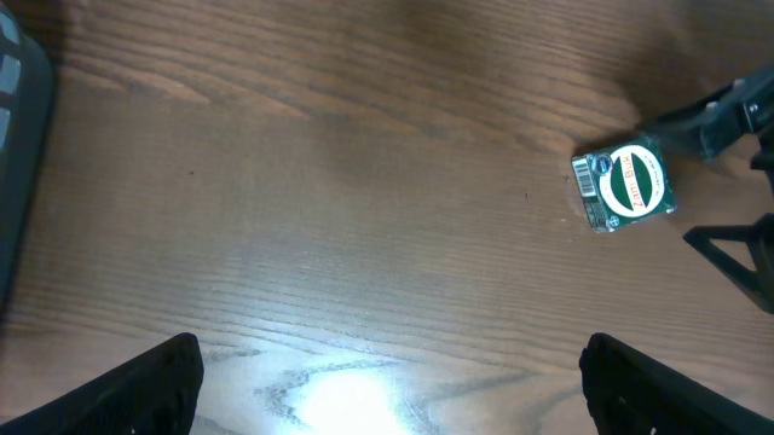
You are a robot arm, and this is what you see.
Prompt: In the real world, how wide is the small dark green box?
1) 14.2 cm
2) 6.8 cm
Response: 2)

